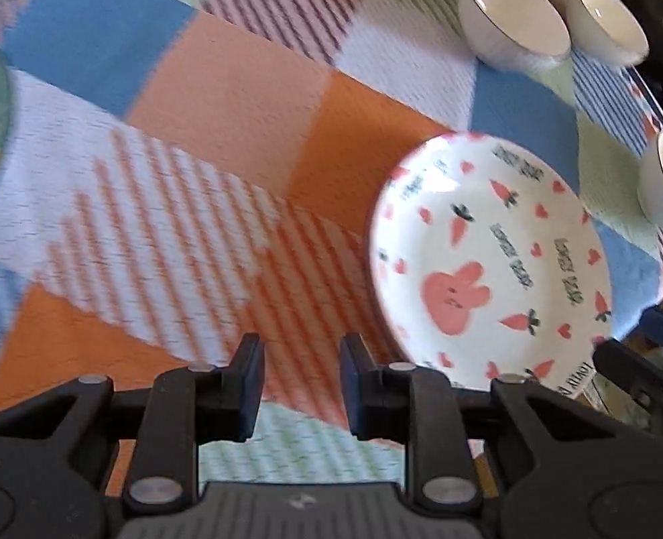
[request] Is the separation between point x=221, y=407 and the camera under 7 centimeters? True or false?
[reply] false
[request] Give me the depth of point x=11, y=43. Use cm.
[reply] ~29.2 centimeters
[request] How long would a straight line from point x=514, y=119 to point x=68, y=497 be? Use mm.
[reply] ~453 millimeters
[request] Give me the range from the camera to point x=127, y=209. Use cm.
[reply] ~29.2 centimeters
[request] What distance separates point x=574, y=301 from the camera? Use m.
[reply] ~0.350 meters
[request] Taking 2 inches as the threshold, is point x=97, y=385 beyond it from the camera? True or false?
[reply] true
